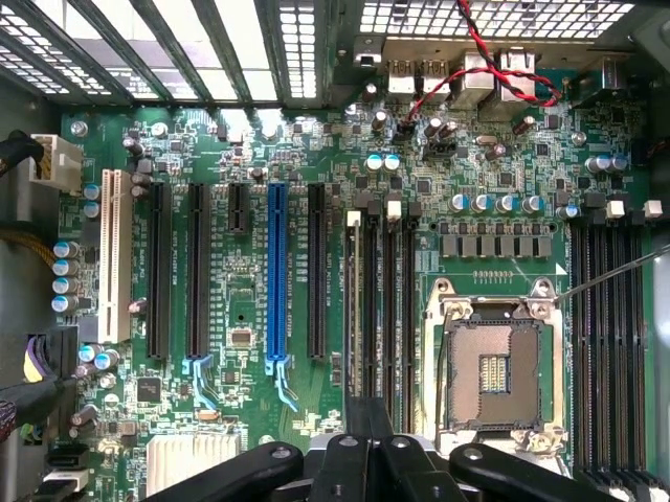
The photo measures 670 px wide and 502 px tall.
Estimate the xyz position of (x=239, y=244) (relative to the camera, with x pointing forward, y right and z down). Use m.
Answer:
(0.219, -0.050, -0.006)

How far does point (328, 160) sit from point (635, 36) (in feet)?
0.496

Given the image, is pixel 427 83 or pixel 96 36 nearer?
pixel 96 36

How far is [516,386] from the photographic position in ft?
0.721

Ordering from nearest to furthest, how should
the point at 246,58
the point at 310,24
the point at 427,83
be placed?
the point at 310,24
the point at 246,58
the point at 427,83

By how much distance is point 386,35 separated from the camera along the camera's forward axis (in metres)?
0.188

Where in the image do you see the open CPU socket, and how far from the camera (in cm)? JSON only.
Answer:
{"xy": [492, 366], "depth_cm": 22.1}

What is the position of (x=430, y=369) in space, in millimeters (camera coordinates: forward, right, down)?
(219, 51, 61)

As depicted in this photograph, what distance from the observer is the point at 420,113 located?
22.4 centimetres

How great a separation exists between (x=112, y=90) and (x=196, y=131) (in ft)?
0.140

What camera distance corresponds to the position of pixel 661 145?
217 mm

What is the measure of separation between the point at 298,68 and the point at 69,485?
0.229m

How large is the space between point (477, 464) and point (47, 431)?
0.641ft

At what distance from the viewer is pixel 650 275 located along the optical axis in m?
0.227

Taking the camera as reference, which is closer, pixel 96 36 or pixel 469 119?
pixel 96 36

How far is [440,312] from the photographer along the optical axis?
221 mm

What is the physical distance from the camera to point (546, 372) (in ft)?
0.730

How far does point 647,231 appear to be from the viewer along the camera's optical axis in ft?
0.740
